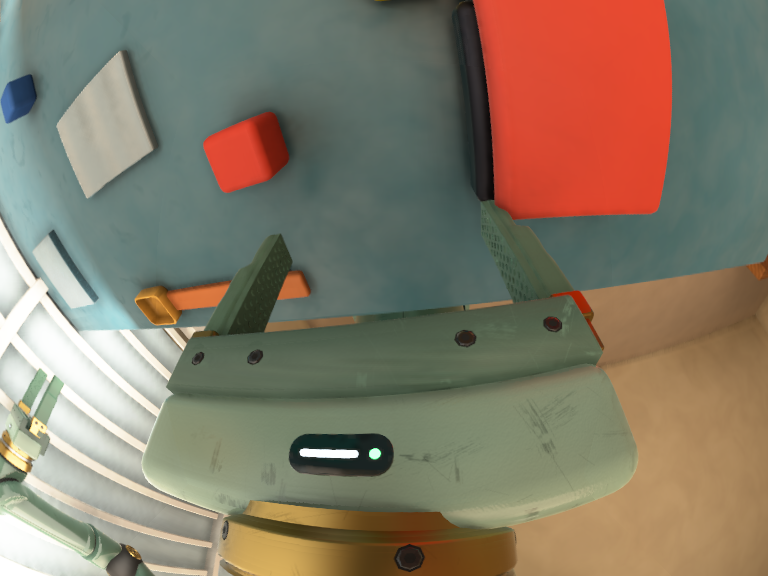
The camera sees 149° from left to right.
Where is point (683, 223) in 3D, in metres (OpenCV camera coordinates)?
(0.267, -0.058, 0.155)

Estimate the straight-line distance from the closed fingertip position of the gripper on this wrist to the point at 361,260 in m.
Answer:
0.061

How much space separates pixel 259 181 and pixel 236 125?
0.107 feet

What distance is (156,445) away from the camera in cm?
4.7

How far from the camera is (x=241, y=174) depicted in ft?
0.426

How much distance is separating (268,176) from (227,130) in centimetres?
3.4

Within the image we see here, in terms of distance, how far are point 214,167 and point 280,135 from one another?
4.1 cm

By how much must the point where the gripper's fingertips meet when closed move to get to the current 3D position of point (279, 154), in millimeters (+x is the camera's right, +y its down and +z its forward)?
(-55, -44, -9)

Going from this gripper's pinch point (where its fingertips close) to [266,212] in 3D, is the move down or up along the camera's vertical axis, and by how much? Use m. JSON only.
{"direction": "up", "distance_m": 0.022}

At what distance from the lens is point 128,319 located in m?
0.286

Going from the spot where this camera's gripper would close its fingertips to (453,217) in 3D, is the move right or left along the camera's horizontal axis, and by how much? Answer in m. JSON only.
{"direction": "right", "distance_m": 0.047}

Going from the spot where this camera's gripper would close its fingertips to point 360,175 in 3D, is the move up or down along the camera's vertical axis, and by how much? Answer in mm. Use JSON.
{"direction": "up", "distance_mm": 38}

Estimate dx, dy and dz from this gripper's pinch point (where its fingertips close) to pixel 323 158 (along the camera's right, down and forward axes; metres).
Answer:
(-0.034, -0.047, 0.008)

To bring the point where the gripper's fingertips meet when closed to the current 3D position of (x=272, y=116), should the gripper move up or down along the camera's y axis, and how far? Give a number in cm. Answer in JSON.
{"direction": "up", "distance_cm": 6.5}

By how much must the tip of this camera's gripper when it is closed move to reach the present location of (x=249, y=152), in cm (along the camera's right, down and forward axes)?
(-6.4, -3.7, -2.8)

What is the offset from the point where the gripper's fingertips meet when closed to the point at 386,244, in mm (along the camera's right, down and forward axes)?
(4, 0, 48)

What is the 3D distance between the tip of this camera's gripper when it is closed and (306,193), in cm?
6.1

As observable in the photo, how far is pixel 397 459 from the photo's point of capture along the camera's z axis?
4.2 centimetres

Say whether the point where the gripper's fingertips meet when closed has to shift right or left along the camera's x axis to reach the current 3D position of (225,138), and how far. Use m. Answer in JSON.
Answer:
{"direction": "left", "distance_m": 0.077}

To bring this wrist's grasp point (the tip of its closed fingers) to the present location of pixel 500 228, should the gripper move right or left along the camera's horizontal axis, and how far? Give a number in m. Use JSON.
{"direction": "right", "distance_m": 0.051}
